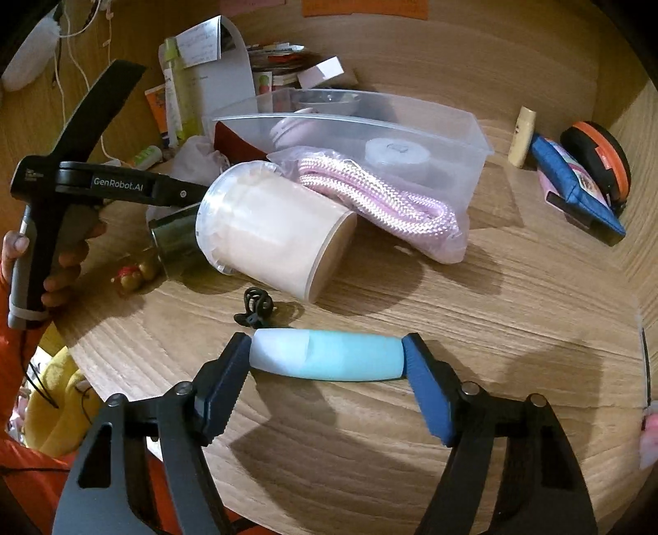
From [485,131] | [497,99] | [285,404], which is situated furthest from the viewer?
[485,131]

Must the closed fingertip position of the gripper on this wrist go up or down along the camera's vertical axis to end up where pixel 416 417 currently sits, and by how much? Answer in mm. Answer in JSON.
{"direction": "down", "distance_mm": 30}

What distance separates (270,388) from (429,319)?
0.09 meters

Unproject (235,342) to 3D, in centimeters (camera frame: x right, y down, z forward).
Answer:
(-3.8, 2.9, 10.0)

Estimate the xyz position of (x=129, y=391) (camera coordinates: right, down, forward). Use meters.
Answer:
(-0.114, 0.069, 0.103)

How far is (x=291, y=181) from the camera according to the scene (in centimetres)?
12.8

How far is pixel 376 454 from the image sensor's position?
8.8 cm

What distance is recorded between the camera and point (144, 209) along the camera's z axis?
0.769 feet

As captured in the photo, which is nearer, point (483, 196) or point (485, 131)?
point (483, 196)

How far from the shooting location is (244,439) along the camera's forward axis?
9.4 centimetres

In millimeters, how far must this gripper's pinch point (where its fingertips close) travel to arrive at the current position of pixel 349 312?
22

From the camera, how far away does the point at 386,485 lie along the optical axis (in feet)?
0.26

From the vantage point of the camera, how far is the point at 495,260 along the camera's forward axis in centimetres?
16.3

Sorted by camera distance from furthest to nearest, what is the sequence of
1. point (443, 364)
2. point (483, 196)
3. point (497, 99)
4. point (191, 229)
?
1. point (497, 99)
2. point (483, 196)
3. point (191, 229)
4. point (443, 364)

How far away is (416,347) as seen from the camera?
0.10 metres

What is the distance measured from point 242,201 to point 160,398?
0.301 ft

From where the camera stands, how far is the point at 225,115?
8.49 inches

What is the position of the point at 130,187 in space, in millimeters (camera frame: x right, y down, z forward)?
(-118, -52, 114)

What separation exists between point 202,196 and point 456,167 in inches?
6.89

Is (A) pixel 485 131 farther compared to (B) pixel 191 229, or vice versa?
(A) pixel 485 131

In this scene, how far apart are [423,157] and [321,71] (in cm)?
26.4

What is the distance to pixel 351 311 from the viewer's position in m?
0.14

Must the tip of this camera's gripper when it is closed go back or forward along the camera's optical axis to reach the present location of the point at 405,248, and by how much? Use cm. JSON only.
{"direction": "forward", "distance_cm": 4.3}

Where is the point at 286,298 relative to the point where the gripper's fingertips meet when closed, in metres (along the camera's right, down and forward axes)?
(-0.024, -0.022, 0.019)

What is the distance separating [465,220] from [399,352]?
0.263 feet

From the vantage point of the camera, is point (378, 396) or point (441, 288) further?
point (441, 288)

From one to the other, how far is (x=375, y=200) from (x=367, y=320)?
0.209 ft
